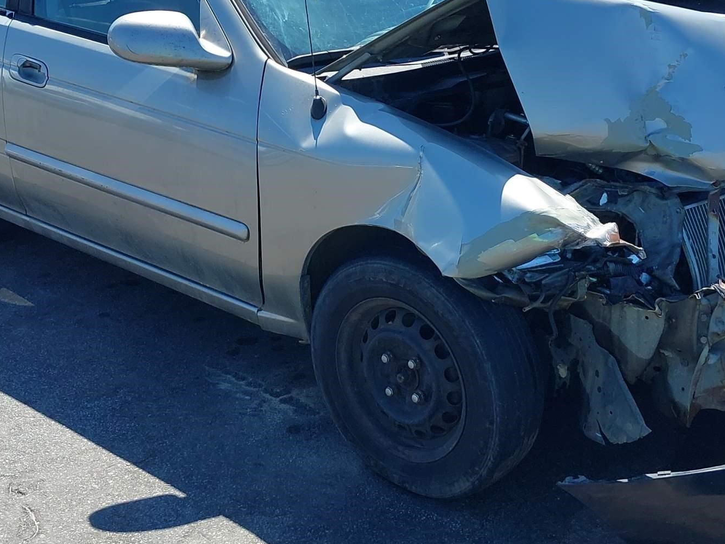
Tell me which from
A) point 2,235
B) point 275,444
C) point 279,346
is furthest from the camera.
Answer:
point 2,235

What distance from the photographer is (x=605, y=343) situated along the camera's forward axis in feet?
9.41

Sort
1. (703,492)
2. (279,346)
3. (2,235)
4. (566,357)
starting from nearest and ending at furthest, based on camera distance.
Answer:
(703,492)
(566,357)
(279,346)
(2,235)

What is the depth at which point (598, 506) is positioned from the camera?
2.51 meters

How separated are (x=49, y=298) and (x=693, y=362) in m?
2.82

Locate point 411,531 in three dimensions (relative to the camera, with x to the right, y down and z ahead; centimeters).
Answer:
(14, 72, 310)

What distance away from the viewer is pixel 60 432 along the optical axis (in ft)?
11.9

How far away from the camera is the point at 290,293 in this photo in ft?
11.2

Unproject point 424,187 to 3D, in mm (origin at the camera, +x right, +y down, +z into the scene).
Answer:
(169, -230, 2931)

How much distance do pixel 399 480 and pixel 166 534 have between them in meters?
0.68

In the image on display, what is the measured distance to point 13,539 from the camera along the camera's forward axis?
3.10m

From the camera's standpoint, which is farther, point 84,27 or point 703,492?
point 84,27

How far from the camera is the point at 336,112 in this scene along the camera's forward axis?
125 inches

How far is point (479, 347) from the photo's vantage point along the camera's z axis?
287 centimetres

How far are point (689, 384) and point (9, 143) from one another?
2710mm

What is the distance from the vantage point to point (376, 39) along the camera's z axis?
3.24 meters

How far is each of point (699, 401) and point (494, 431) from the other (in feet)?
1.74

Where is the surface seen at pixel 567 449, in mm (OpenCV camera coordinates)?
(641, 551, 3433)

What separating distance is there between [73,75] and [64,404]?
1.15 meters

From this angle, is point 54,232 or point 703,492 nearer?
point 703,492

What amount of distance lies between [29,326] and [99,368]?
50 cm

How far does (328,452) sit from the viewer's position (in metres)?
3.49

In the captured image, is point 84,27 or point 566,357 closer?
point 566,357
